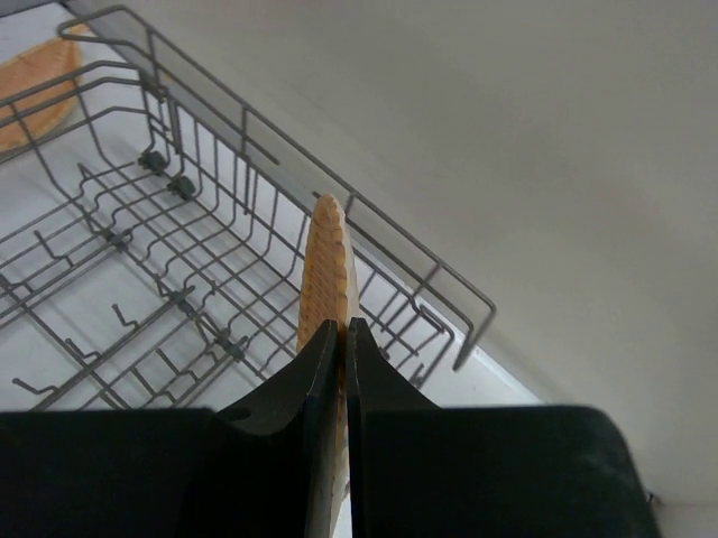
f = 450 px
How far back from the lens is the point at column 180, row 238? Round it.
Along the camera's viewing axis, the point at column 180, row 238 is 55 centimetres out.
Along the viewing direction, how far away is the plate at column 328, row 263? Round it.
The plate at column 328, row 263 appears at a camera distance of 17 centimetres.
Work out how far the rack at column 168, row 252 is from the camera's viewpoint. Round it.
The rack at column 168, row 252 has a depth from the camera of 54 centimetres.
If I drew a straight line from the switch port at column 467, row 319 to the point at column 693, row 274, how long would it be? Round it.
I can't answer that: there isn't a switch port in the photo.
